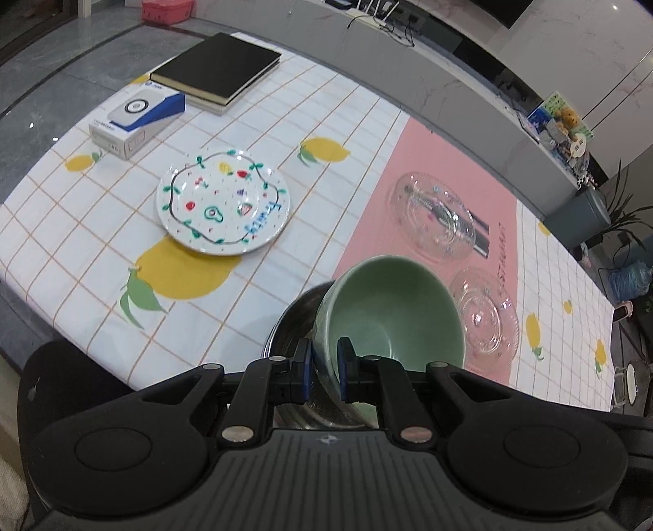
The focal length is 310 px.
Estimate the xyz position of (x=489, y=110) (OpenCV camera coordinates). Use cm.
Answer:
(80.4, -80.3, 119.7)

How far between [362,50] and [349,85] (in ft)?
3.233

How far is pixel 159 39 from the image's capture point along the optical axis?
1.016m

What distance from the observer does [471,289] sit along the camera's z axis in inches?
15.60

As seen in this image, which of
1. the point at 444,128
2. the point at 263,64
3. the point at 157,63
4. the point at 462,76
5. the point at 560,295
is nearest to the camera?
the point at 263,64

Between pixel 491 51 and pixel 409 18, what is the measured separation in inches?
18.34

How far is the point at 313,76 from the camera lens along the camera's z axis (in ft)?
1.599

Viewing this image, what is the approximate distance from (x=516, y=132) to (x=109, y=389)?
68.55 inches

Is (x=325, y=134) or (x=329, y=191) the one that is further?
(x=325, y=134)

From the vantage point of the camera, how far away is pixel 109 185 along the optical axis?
0.883 feet

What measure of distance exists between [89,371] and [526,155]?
1815 mm

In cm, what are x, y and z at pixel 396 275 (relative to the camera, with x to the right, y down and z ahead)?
(4.2, 0.1, 18.0)

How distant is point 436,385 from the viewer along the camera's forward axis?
0.086m

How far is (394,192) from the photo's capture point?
0.415 m

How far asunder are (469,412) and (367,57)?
1586 mm

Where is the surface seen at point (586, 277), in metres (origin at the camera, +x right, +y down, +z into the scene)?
(0.700, 0.013, 0.600)

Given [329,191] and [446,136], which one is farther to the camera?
[446,136]

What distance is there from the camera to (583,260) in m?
1.385

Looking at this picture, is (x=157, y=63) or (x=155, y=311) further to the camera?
(x=157, y=63)

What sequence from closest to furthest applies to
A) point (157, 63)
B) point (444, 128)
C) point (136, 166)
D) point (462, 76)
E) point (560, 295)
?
point (136, 166) < point (560, 295) < point (157, 63) < point (462, 76) < point (444, 128)

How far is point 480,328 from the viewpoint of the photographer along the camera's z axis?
37.4 centimetres

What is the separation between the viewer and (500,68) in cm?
119.2

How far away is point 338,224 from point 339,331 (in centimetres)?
19.6
